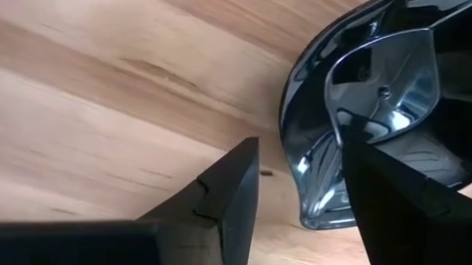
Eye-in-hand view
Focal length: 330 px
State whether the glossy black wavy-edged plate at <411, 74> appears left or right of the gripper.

Right

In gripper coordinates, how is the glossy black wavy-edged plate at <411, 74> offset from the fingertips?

Right by 0.035 m / up by 0.024 m / forward by 0.007 m

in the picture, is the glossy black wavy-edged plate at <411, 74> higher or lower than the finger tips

Higher

